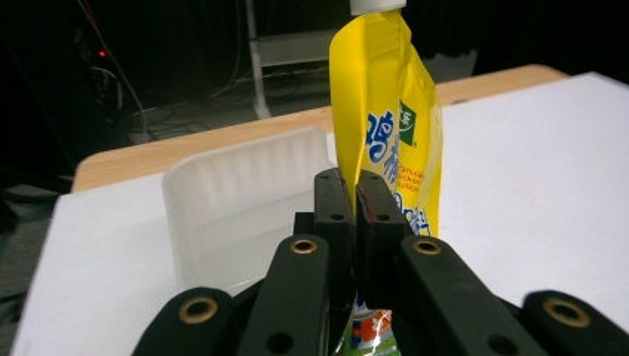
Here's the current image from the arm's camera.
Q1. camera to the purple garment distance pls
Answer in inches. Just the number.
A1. Not in view.

Q2. From the camera's point of view, is point 31,324 or point 180,110 farther away?
A2. point 180,110

Q3. Where in the image do you see a glossy yellow spouted pouch, and how far from the camera (in inches)?
A3. 389,125, 4.6 inches

Q4. Point to the translucent ribbed plastic tub, then give the depth in inches.
A4. 230,195, 10.2 inches

